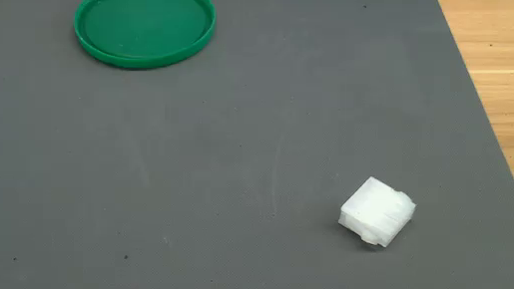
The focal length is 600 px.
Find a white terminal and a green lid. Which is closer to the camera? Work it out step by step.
White terminal: pixel (378, 212), depth ≈ 27.4 cm
Green lid: pixel (145, 22), depth ≈ 38.7 cm
Compare the depths: 27.4 < 38.7
Closer to the camera: white terminal
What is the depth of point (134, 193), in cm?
29.8
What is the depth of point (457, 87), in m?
0.34
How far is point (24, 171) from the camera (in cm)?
30.8
